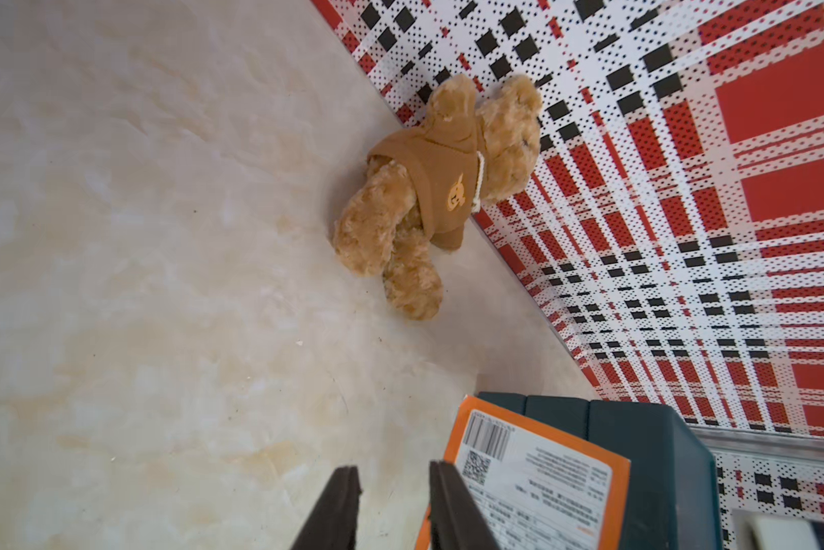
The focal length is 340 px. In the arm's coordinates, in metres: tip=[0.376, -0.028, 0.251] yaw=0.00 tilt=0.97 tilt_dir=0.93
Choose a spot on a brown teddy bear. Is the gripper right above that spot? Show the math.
Brown teddy bear: at (456, 163)
Where the gripper would land: (189, 418)
Offset right in the image ~ 0.199 m
Offset up in the image ~ 0.239 m
Image right, in the arm's axes = (cos(yaw), sin(yaw)) = (cos(0.00), sin(0.00)) = (1.000, 0.000)
Image up, in the arm's axes = (-sin(yaw), cos(yaw)) = (0.000, 1.000)
Move = offset right * image right + offset up * image up = 0.199 * (1.000, 0.000) + 0.239 * (0.000, 1.000) = (0.199, 0.239) m
New position = tip + move = (0.376, -0.028) + (0.199, 0.239) = (0.575, 0.211) m
Length of the move = sqrt(0.199**2 + 0.239**2) = 0.311 m
Lined up (within 0.02 m)? 0.311 >= 0.02, so no
